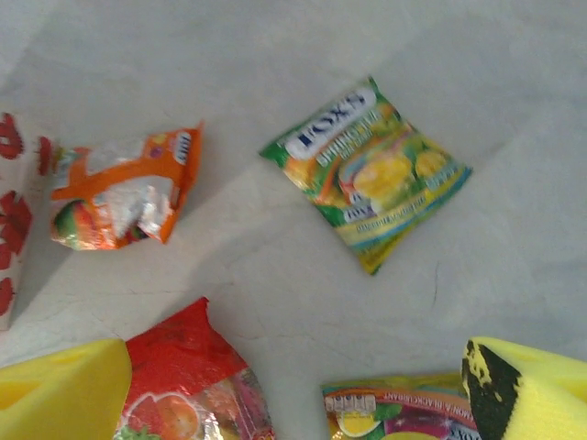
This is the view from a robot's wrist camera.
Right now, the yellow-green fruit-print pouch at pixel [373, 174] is 249 millimetres from the gripper tips.
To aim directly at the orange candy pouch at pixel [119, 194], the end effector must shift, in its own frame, down.
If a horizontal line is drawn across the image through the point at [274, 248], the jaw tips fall below it.
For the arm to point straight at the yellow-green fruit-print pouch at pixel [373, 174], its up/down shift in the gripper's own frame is 31 millimetres down.
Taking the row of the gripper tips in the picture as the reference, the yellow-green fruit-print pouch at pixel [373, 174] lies above it.
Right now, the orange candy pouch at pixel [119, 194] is 272 millimetres from the gripper tips.
